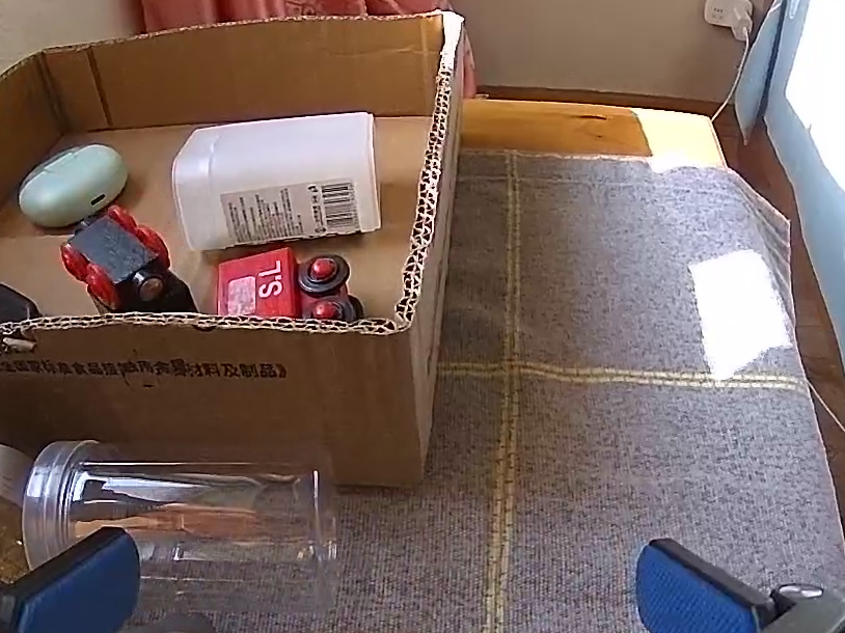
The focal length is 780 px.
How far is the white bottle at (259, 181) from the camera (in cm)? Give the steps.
True span ≈ 8.2 cm
Opposite edges: (174, 192), (373, 168)
Span in the image = √((373 − 174)² + (192 − 168)²) = 200 px
Distance from the camera = focal length × true span ÷ span in the image = 780 × 8.2 ÷ 200 = 32.0 cm
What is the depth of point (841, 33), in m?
0.853
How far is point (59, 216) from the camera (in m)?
0.357
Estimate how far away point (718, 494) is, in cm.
25.1
